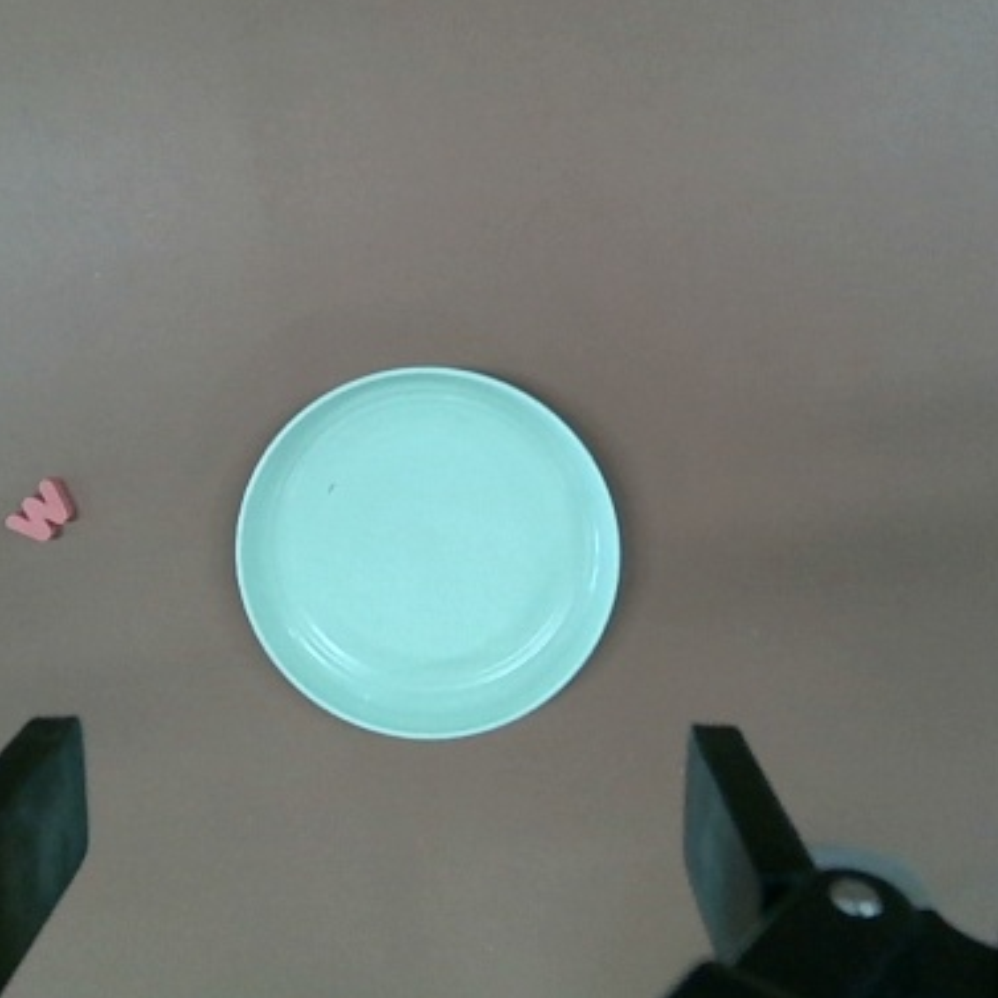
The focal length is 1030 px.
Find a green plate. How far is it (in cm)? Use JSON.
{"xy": [424, 554], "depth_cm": 54.9}
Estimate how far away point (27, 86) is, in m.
0.53
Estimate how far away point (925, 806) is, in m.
0.56
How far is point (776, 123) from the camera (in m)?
0.52
